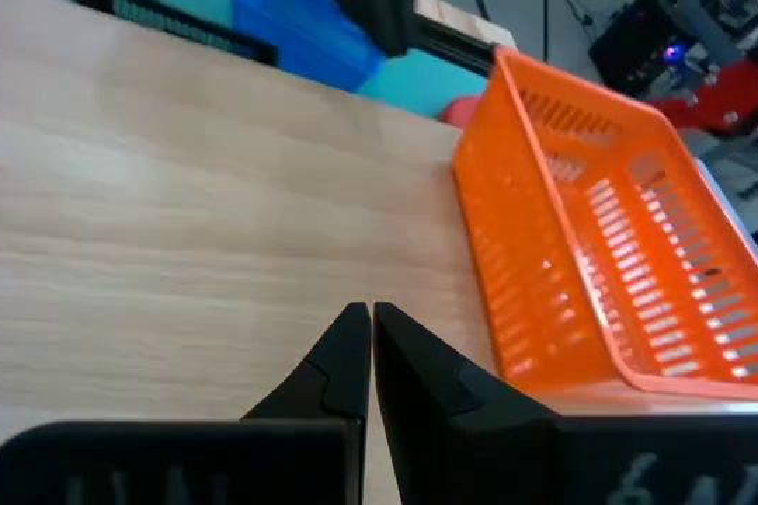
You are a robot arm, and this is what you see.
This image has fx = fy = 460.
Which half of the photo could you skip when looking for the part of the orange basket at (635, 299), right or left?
left

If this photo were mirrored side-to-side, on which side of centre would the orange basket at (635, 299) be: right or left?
left

